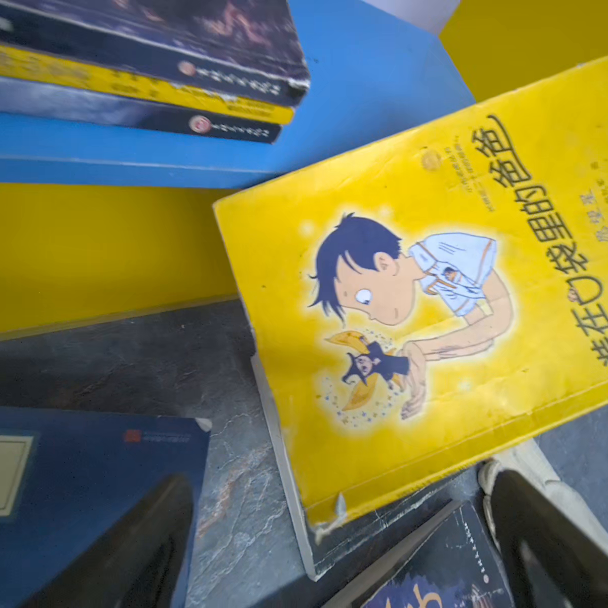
Operator: From the jaws, how far left or right is the book near 467,292? Answer in a sentence.
Robot: Measured sideways from the fingers, the position of the book near 467,292 is 6.0 cm right.
Operator: please estimate depth for the cover near 220,45
Answer in a sentence.
Robot: Seen from the camera, the cover near 220,45 lies at a depth of 12.6 cm.
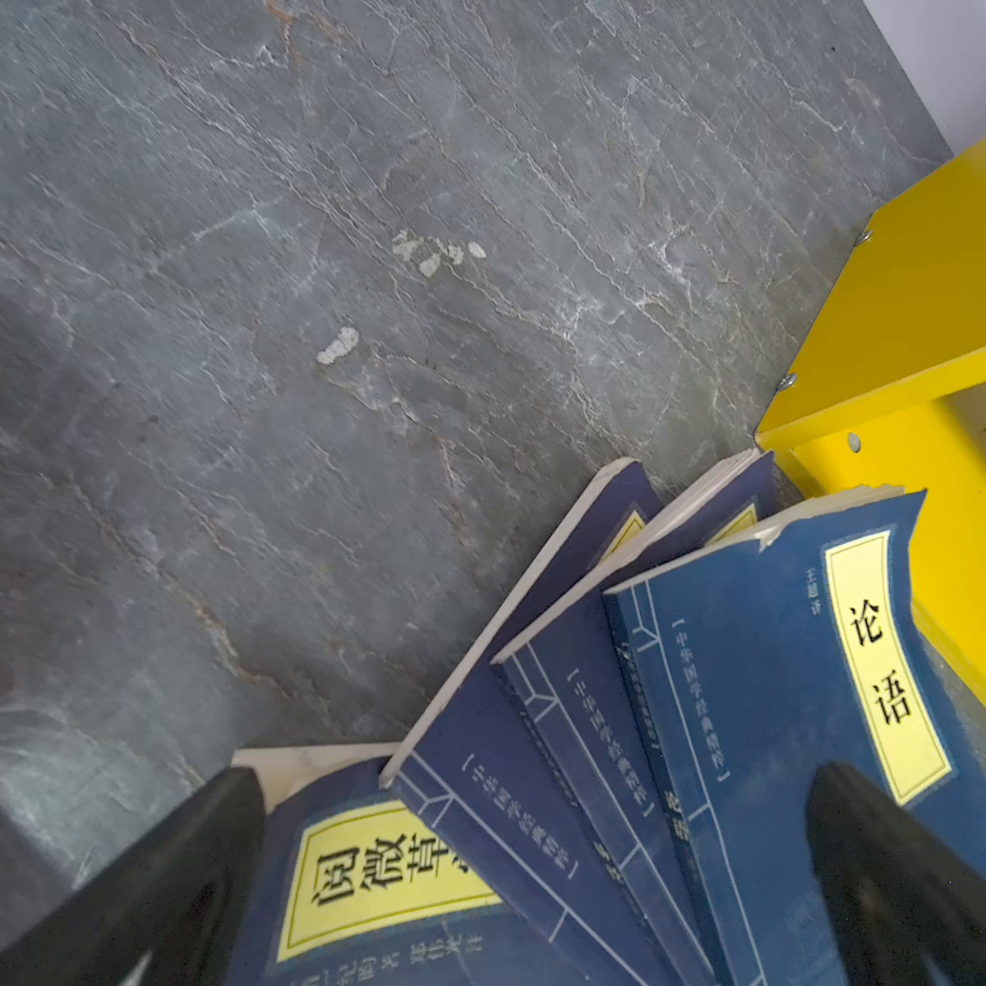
Operator: From the jaws, how far left or right is the book near 785,610? Answer in a sentence.
Robot: Measured sideways from the fingers, the position of the book near 785,610 is 9.3 cm right.
Operator: please estimate depth for the book near 785,610
Answer in a sentence.
Robot: Seen from the camera, the book near 785,610 lies at a depth of 19.2 cm.
